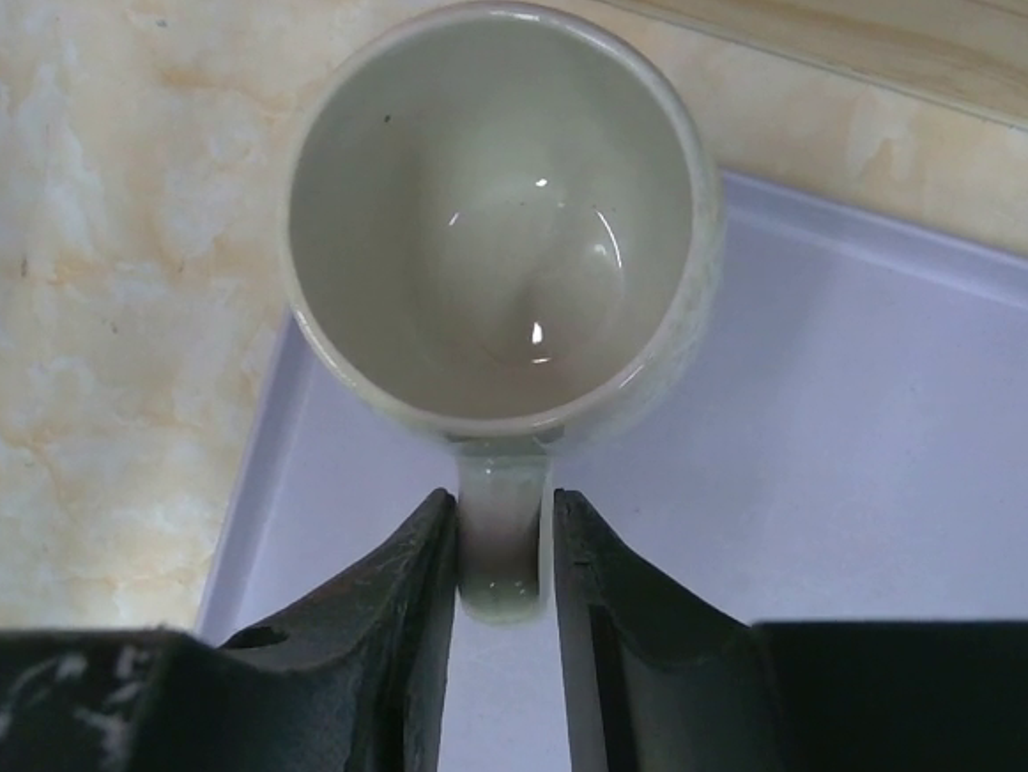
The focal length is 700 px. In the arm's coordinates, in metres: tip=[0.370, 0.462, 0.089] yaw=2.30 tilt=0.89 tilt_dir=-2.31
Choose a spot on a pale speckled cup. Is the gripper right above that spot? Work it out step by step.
Pale speckled cup: pixel (503, 218)
Where the gripper would land: (508, 503)
Error right in the image: about -0.002 m
Error up in the image: about 0.064 m
Image right, in the arm's axes = (cos(yaw), sin(yaw)) = (cos(2.30), sin(2.30)) = (-0.666, 0.746)
Image up, in the arm's axes = (-sin(yaw), cos(yaw)) = (-0.746, -0.666)
Move = error right * image right + error up * image up = -0.002 * (-0.666, 0.746) + 0.064 * (-0.746, -0.666) = (-0.046, -0.044) m
New position = tip + move = (0.370, 0.462) + (-0.046, -0.044) = (0.324, 0.418) m
Length of the move = sqrt((-0.046)^2 + (-0.044)^2) = 0.064 m
Lined up (within 0.02 m)? 0.064 >= 0.02, so no
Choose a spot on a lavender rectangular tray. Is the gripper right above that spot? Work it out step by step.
Lavender rectangular tray: pixel (869, 448)
Where the gripper would land: (508, 503)
Error right in the image: about 0.097 m
Error up in the image: about 0.010 m
Image right, in the arm's axes = (cos(yaw), sin(yaw)) = (cos(2.30), sin(2.30)) = (-0.666, 0.746)
Image up, in the arm's axes = (-sin(yaw), cos(yaw)) = (-0.746, -0.666)
Move = error right * image right + error up * image up = 0.097 * (-0.666, 0.746) + 0.010 * (-0.746, -0.666) = (-0.072, 0.066) m
New position = tip + move = (0.370, 0.462) + (-0.072, 0.066) = (0.298, 0.528) m
Length of the move = sqrt((-0.072)^2 + 0.066^2) = 0.098 m
Lined up (within 0.02 m)? 0.098 >= 0.02, so no
